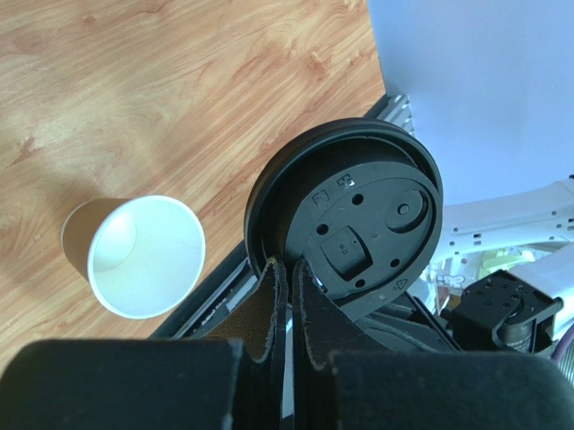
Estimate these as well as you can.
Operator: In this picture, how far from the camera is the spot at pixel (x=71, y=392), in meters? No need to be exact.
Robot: 0.03 m.
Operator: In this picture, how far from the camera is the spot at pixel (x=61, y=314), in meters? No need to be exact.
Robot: 0.32 m.
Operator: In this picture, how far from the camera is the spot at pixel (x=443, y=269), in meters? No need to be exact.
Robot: 0.83 m.
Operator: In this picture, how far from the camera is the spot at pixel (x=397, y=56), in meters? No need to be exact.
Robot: 0.67 m.
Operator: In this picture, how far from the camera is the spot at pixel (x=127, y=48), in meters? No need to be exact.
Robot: 0.33 m.
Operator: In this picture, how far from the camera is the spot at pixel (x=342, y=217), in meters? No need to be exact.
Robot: 0.15 m.
